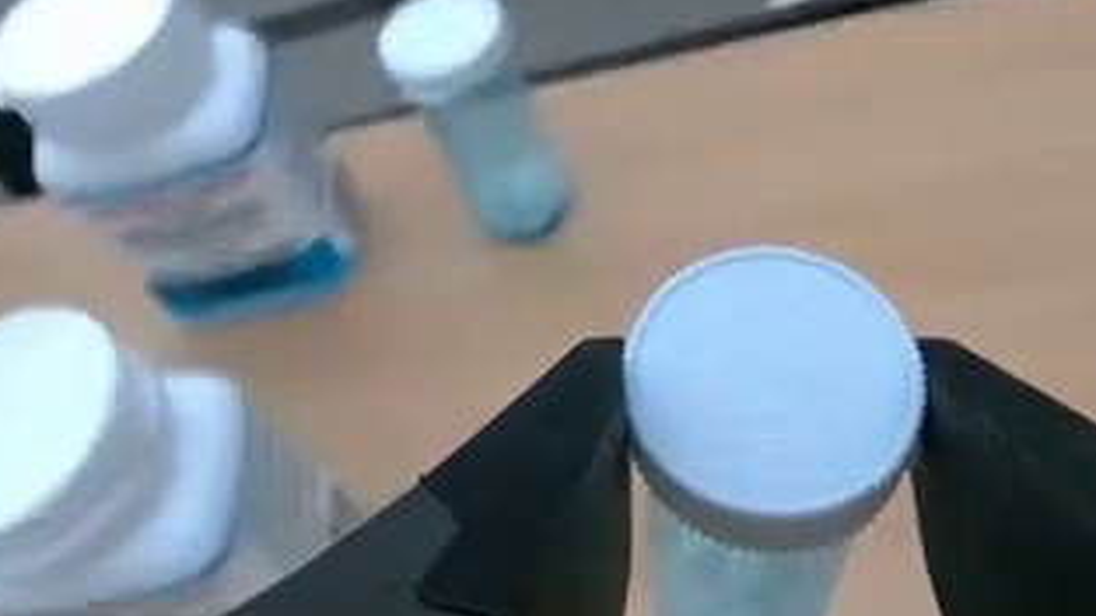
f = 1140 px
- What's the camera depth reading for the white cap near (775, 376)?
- That's 9.5 cm.
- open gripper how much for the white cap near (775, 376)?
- About 2.4 cm.
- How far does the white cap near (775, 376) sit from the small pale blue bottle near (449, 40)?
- They're about 14.9 cm apart.
